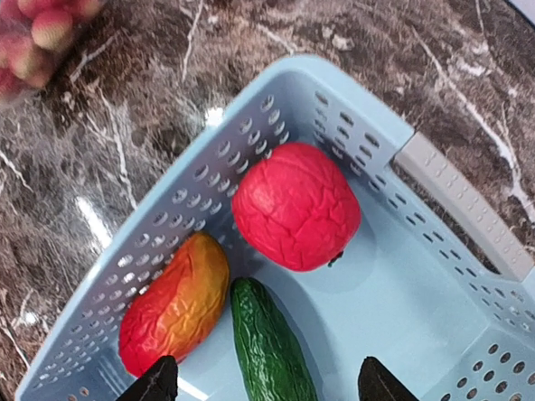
Q: would sliding the red tomato at <296, 208> to the right take it further from the gripper?
A) Yes B) No
A: A)
Q: In the frame, which way do you look from the green cucumber at <280, 388> to find the red tomato at <296, 208>: down or up?
A) down B) up
A: B)
